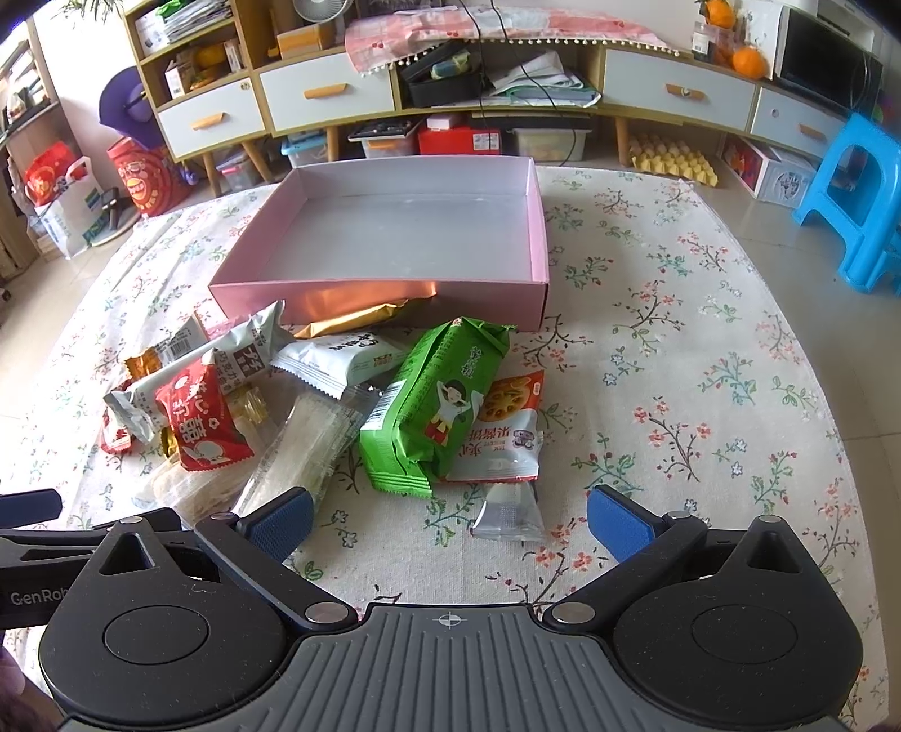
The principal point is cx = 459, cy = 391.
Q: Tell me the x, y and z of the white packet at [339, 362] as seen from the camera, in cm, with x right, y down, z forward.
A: [-6.2, -1.5, 22.8]
